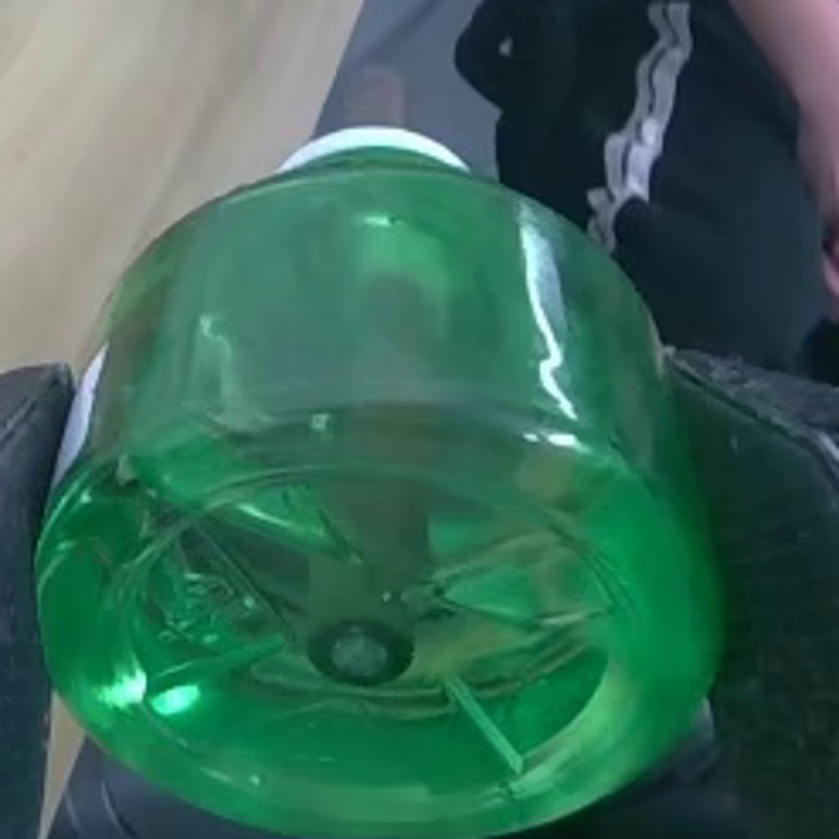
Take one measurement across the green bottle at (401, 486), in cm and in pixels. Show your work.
True size ≈ 4.2 cm
Opposite edges: (37, 564), (675, 428)
Size in pixels = √((675 − 37)² + (564 − 428)²) = 652 px
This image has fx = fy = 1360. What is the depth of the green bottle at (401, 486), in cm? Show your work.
Distance from the camera = focal length × true size / size in pixels = 1360 × 4.2 / 652 = 8.8 cm
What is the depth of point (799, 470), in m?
0.08
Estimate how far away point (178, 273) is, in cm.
9.6
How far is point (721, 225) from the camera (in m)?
0.91
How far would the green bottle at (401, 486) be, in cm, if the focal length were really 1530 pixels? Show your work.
Distance from the camera = focal length × true size / size in pixels = 1530 × 4.2 / 652 = 9.9 cm
